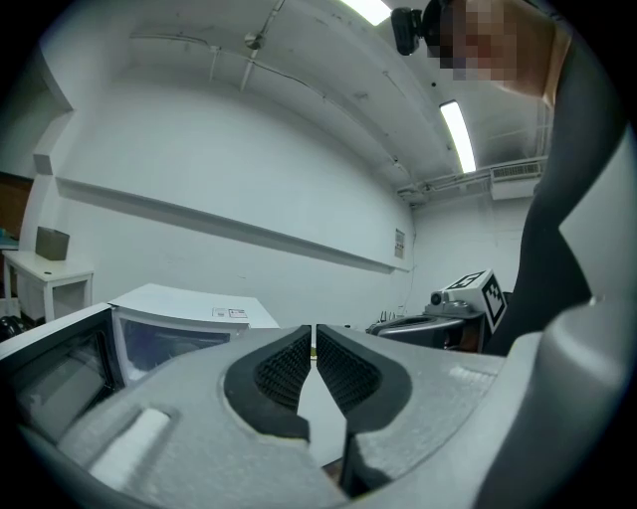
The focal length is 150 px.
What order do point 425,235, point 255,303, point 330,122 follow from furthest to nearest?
point 425,235, point 330,122, point 255,303

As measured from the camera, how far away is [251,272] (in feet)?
4.752

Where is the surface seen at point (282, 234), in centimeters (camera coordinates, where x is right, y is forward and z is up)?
(-34.1, 149.5, 19.2)

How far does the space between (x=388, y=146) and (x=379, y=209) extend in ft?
3.433

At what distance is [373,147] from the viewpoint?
6.536ft

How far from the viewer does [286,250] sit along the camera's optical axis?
1662 mm

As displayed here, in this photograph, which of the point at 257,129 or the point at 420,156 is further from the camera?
the point at 420,156

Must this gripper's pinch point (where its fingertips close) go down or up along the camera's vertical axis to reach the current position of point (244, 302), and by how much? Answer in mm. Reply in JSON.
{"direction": "down", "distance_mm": 133}

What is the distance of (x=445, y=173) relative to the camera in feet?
7.327

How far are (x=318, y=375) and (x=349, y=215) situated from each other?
74.34 inches

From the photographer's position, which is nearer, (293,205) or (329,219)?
(293,205)

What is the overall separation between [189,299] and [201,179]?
1195 millimetres

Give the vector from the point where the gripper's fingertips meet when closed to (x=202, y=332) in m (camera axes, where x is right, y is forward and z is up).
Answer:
(-0.286, 0.183, -0.142)

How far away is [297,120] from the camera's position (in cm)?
157.0

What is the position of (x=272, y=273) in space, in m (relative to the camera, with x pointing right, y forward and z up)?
(-0.467, 1.566, -0.223)

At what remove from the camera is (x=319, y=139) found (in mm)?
1768

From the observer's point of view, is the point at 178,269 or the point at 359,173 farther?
the point at 359,173

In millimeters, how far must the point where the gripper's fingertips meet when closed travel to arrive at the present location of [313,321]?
1921

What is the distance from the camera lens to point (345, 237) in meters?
1.978

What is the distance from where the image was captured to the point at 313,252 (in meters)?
1.859

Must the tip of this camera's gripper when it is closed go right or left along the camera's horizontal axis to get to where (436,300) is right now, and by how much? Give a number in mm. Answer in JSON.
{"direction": "right", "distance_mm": 176}

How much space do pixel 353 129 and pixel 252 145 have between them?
142.2 centimetres

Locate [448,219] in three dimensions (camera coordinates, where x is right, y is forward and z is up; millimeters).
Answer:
(2910, 2653, 747)

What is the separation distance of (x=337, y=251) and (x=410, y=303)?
243.5cm

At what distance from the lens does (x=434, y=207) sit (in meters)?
2.946

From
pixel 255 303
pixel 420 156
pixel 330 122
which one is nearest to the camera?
pixel 255 303

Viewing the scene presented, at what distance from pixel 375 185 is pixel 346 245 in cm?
133.9
